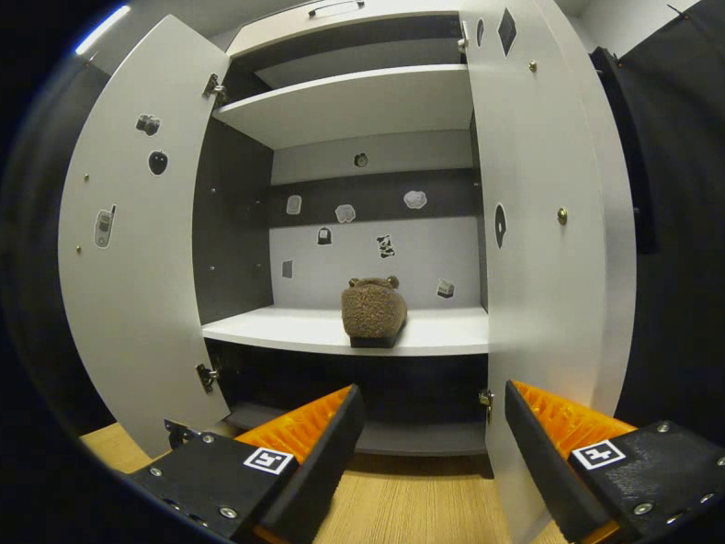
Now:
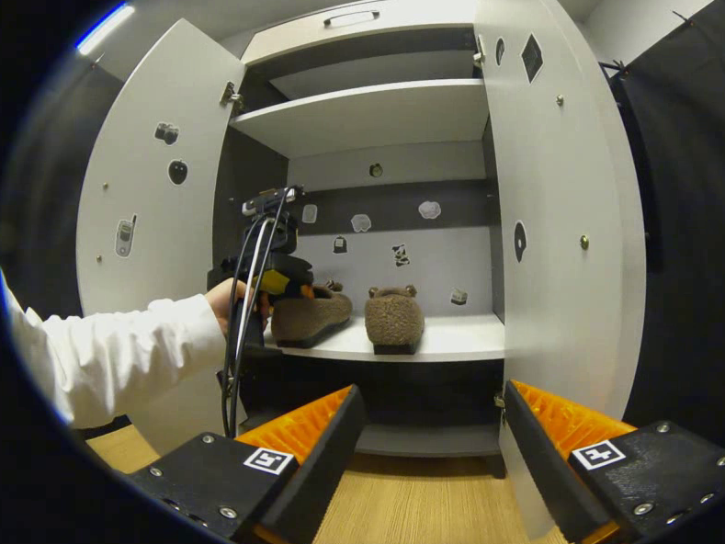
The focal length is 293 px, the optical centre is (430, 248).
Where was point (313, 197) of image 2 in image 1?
[298, 187]
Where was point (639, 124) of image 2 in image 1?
[632, 114]
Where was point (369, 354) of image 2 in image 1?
[346, 347]
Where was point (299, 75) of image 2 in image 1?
[283, 66]
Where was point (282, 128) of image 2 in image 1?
[266, 118]
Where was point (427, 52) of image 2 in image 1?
[412, 40]
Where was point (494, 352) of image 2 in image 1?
[478, 346]
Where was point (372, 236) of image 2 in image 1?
[357, 227]
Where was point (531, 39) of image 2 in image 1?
[506, 13]
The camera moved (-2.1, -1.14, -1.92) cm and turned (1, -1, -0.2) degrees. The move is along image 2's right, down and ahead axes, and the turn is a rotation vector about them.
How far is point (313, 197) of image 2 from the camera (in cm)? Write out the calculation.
In image 1: (298, 187)
Lens distortion: too large to triangulate
Depth ≈ 68.6 cm
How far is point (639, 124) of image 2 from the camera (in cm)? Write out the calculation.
In image 1: (632, 114)
Lens distortion: too large to triangulate
Depth ≈ 70.5 cm
